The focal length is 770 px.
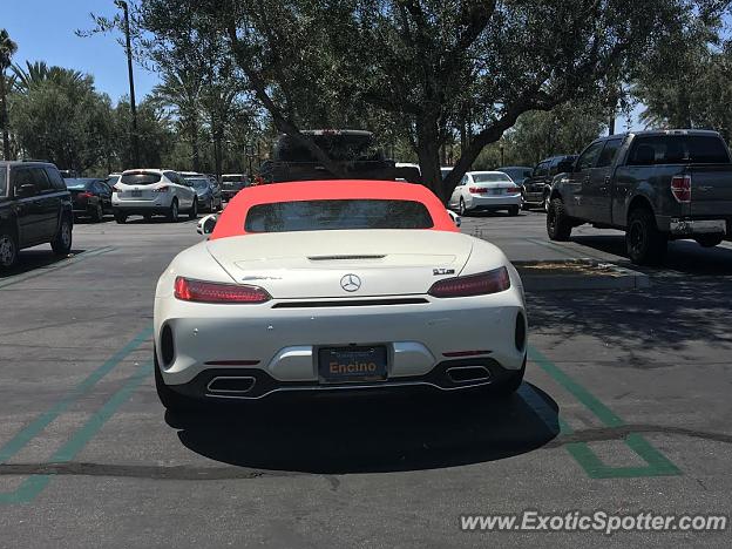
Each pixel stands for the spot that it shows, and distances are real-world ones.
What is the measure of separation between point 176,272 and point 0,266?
28.8ft

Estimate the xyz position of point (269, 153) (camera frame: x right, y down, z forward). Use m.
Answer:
(-1.75, -2.20, 13.92)

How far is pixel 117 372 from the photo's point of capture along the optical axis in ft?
20.2

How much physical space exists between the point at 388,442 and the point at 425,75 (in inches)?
211

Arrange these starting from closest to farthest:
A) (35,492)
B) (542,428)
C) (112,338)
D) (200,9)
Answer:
1. (35,492)
2. (542,428)
3. (112,338)
4. (200,9)

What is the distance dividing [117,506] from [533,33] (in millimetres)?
6698

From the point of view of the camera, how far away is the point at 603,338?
7135 millimetres

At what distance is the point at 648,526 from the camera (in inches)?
136

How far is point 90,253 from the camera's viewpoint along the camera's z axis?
14812mm

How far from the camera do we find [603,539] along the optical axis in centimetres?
335

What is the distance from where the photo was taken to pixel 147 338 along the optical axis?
738 centimetres

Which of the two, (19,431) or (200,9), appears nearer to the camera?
(19,431)

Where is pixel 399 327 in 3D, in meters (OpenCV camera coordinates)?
(0.18, 0.28, 4.09)

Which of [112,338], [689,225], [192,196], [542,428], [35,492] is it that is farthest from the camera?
[192,196]

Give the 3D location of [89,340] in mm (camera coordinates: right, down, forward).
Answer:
(-2641, 634, 7350)

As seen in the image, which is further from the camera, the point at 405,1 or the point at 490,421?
the point at 405,1

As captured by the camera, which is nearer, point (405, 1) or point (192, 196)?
point (405, 1)

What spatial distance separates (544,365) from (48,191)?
35.2ft

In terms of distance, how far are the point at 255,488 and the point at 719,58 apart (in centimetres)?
1123

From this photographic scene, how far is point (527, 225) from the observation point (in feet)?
66.1

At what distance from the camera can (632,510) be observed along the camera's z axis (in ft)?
11.7

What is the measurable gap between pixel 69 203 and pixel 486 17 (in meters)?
9.68

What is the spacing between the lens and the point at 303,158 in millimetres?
12644
